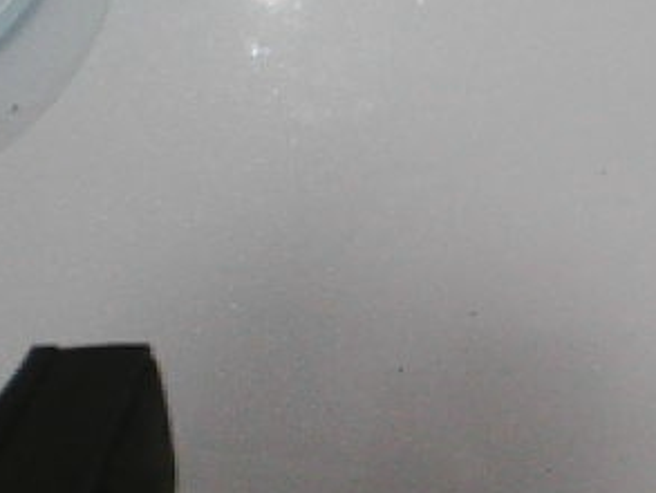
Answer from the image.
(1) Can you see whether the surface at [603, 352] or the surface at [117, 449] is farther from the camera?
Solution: the surface at [603, 352]
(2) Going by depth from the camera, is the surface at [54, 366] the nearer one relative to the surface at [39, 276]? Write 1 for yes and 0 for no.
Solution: 1
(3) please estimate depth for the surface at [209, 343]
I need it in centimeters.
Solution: 33.1 cm
